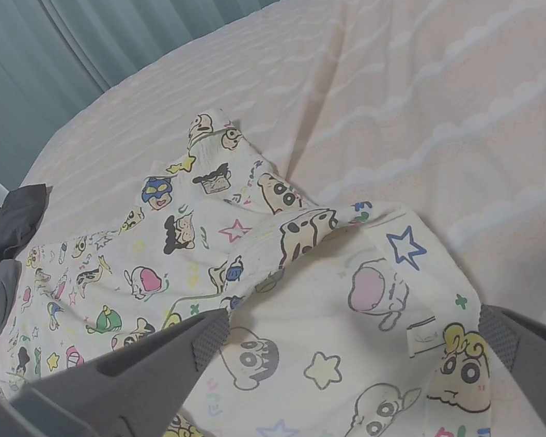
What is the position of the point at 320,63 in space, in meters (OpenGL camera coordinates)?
(0.054, 0.202, -0.312)

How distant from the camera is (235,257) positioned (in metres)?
0.193

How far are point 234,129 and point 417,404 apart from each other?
12.80 inches

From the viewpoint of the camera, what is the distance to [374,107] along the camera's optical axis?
0.237 m

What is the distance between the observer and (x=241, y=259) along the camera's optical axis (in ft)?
0.612

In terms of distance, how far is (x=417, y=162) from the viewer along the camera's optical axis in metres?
0.184

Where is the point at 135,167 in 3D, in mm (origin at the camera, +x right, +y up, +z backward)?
(-230, 77, -432)

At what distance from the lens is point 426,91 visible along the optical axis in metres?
0.199

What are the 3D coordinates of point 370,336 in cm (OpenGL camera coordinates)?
(5.3, -7.1, -14.5)

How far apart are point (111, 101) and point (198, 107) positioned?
26.79 inches

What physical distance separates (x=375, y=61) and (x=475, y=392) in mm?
326

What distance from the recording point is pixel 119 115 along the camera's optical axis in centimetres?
70.7

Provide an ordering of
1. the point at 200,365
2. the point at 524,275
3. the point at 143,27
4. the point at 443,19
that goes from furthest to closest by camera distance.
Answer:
the point at 143,27 > the point at 443,19 > the point at 524,275 > the point at 200,365

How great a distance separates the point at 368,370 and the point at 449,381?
4.8cm

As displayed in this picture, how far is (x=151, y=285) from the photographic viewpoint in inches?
10.09

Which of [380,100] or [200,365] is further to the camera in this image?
[380,100]

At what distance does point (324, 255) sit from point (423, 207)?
78 mm

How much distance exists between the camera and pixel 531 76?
0.131m

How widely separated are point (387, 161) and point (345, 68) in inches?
6.74

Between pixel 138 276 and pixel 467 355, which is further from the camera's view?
pixel 138 276

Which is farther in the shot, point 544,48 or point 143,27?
point 143,27

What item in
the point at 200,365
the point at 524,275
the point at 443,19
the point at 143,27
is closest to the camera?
the point at 200,365

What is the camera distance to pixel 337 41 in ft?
1.061
